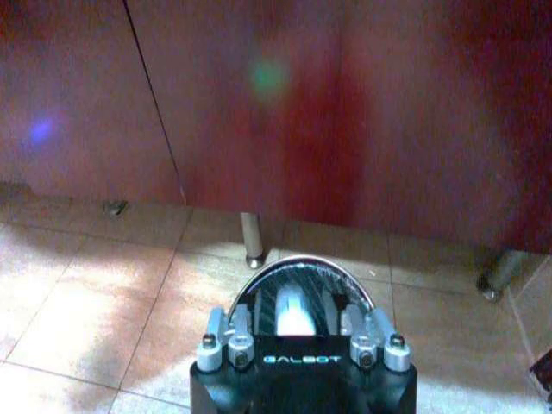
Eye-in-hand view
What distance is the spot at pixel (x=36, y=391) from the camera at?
64.9 centimetres

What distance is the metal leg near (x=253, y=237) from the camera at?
72.2 centimetres

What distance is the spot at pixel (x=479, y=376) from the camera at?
59.8 centimetres

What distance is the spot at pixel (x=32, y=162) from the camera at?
66.0 centimetres

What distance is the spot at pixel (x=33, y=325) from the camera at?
73.2 centimetres

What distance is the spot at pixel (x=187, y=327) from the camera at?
70.4 centimetres

